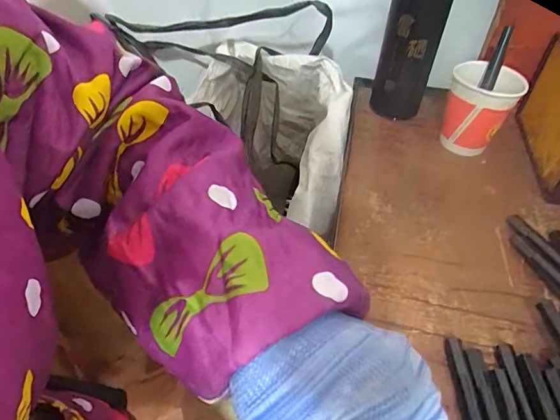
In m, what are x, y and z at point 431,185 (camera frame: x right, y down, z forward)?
(0.163, -0.027, 0.444)

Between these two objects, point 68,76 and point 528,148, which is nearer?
point 68,76

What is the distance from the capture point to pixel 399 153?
1.610 ft

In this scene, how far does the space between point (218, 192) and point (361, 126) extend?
1.194 feet

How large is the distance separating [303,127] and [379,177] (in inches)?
7.31

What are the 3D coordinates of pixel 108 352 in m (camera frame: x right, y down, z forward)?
(-0.233, 0.194, 0.561)

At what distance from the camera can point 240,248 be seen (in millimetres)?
184

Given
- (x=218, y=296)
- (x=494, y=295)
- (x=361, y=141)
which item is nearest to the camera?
(x=218, y=296)

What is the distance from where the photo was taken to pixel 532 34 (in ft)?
1.65

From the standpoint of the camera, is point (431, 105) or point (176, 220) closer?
point (176, 220)

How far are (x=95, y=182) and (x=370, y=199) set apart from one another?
27.0 cm

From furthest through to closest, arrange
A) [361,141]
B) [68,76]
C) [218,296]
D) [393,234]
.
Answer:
[361,141], [393,234], [68,76], [218,296]

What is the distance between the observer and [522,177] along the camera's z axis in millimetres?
454

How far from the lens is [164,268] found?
0.19 metres

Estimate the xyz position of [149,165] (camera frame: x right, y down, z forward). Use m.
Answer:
(-0.070, -0.024, 0.222)

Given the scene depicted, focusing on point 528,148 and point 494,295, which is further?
point 528,148

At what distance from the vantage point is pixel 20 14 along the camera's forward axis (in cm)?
20.2

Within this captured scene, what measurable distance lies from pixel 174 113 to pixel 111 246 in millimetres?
83

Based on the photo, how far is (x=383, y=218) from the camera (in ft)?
1.32

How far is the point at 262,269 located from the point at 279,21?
41.4 centimetres

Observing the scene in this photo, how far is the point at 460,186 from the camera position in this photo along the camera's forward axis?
1.462ft

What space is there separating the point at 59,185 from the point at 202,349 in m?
0.14

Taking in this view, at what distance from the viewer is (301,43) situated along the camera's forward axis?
0.58m
